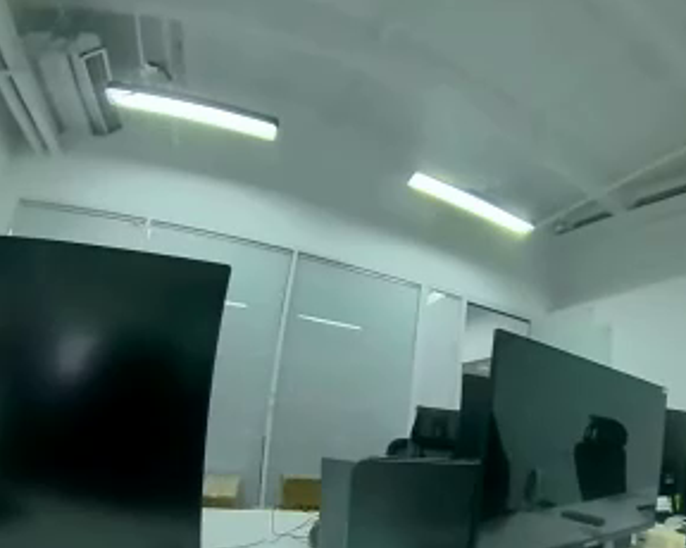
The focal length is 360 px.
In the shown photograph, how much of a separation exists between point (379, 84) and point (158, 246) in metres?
2.247

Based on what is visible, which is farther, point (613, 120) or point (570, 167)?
point (570, 167)

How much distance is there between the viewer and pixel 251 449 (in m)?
2.759

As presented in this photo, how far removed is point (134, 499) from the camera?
0.336m

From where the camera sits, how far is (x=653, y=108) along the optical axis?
2383 millimetres

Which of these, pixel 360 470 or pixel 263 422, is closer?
pixel 360 470

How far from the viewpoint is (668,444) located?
0.949m

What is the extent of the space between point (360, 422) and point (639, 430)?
2.713 m

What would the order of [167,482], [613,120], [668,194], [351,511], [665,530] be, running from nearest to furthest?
[167,482] < [351,511] < [665,530] < [613,120] < [668,194]

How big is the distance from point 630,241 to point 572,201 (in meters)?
0.830

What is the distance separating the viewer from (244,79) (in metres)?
3.348

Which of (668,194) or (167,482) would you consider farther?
(668,194)

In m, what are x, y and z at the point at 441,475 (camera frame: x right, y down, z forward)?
(0.157, 0.338, 0.531)

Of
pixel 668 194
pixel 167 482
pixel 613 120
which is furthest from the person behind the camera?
pixel 668 194

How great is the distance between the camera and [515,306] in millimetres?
3983

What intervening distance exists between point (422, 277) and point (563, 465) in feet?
10.804

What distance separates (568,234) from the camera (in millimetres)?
4280

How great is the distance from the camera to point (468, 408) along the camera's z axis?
86.0 cm

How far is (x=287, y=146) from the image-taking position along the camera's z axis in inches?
146.62

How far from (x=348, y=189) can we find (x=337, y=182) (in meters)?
0.134

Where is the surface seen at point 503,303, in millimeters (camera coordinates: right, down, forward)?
(1834, 279, 3938)

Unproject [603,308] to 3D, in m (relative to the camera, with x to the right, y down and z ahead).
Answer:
(2.793, 0.221, 3.296)

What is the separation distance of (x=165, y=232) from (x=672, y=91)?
4.236 m
